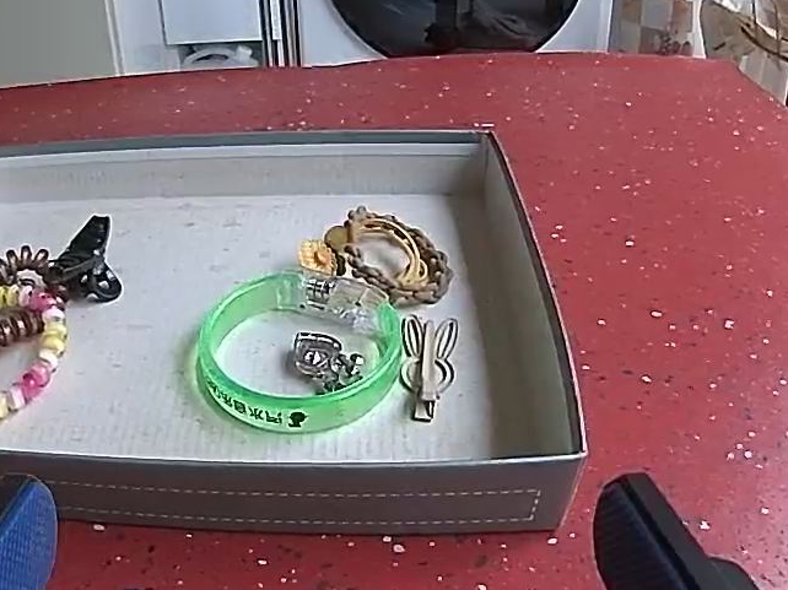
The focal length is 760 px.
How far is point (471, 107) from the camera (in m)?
0.483
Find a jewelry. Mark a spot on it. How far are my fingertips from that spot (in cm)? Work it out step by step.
Where the fingertips would meet: pixel (326, 489), depth ≈ 12.9 cm
Jewelry: pixel (419, 282), depth ≈ 30.9 cm
Forward = object depth - fingertip depth = 30.9 - 12.9 = 18.0 cm
Right of the fingertips ≈ 3.9 cm
Down from the fingertips ≈ -3.6 cm
Total distance = sqrt(forward^2 + right^2 + down^2) = sqrt(18.0^2 + 3.9^2 + (-3.6)^2) = 18.8 cm
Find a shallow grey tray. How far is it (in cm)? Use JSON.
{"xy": [167, 211], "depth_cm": 38.0}
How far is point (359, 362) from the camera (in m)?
0.275
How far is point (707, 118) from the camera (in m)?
0.463
